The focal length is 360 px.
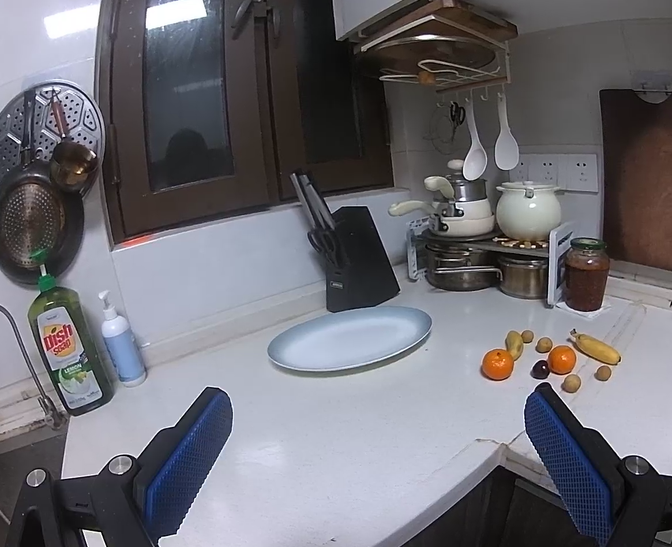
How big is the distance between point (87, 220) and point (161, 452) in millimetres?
658

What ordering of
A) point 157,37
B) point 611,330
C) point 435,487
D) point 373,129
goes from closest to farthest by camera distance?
point 435,487, point 611,330, point 157,37, point 373,129

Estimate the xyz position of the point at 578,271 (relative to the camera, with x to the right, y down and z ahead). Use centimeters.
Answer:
(48.6, -0.8, 59.6)

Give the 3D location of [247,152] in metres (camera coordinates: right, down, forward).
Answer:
(-0.200, -0.264, 0.734)

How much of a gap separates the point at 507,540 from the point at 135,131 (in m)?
1.020

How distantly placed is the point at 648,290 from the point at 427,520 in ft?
2.312

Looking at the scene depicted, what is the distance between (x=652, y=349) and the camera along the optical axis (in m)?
0.418

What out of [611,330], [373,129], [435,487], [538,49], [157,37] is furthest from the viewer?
[373,129]

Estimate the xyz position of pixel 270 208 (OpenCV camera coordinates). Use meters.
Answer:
(-0.154, -0.152, 0.814)

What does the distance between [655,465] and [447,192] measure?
2.237 feet

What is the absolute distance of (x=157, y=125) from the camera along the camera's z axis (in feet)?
2.103

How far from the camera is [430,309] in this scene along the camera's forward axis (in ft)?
2.494

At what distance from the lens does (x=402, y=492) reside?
1.009ft

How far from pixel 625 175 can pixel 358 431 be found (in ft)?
2.408

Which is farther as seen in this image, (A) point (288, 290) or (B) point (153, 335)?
(A) point (288, 290)

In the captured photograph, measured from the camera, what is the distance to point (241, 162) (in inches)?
28.92

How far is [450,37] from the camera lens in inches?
20.70

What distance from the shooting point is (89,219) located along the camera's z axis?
553 millimetres

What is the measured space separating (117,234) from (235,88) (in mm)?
401

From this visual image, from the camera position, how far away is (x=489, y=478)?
1.245 feet

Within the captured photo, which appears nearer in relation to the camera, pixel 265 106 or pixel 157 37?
pixel 157 37

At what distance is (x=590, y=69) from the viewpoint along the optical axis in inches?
21.83

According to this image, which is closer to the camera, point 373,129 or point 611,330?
point 611,330
